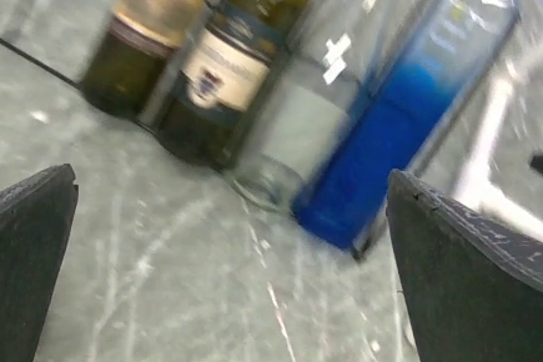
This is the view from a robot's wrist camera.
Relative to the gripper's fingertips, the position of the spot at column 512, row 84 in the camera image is higher.
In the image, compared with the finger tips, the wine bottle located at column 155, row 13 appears higher.
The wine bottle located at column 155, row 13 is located 36.6 cm from the end effector's fingertips.
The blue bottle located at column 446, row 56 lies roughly 36.4 cm from the fingertips.
